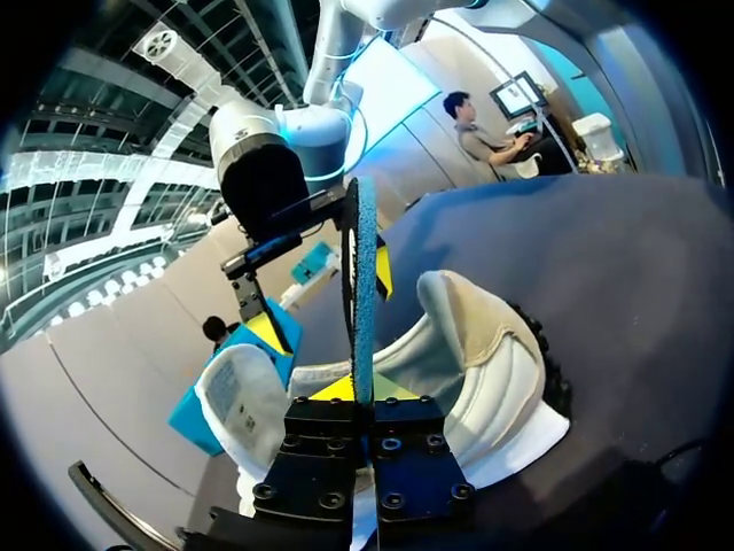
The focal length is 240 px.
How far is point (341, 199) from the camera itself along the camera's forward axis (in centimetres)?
20.3

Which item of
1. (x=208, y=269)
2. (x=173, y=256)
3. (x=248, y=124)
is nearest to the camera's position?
(x=248, y=124)

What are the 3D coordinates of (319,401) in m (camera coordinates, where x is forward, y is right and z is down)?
(0.089, -0.019, 0.049)

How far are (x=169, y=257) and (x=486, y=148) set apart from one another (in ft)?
22.67

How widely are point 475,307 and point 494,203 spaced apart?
1.337 feet

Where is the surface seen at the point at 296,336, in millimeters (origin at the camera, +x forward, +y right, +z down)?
(633, -188, 152)

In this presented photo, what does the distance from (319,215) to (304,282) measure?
184.8cm

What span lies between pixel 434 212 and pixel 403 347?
601 millimetres

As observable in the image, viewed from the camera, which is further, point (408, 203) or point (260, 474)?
point (408, 203)

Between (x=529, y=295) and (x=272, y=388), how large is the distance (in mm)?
231

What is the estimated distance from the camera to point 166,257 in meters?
4.75

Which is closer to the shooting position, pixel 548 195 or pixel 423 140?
pixel 548 195

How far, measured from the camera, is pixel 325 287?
93.7 centimetres

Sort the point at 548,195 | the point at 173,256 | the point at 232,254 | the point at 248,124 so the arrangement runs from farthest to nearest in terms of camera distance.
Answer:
the point at 173,256 → the point at 232,254 → the point at 548,195 → the point at 248,124

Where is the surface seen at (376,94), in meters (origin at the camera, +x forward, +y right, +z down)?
(1.452, 0.088, -1.421)

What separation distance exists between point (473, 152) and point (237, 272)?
6.470 feet

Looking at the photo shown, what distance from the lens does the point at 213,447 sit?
14.77 inches

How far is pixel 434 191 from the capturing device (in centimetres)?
204.2

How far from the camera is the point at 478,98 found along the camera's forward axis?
1.71 metres

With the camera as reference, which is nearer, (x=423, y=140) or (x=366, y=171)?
(x=423, y=140)

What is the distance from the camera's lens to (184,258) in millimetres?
2102

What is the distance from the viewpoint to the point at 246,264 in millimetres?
190

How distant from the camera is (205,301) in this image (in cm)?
217.4
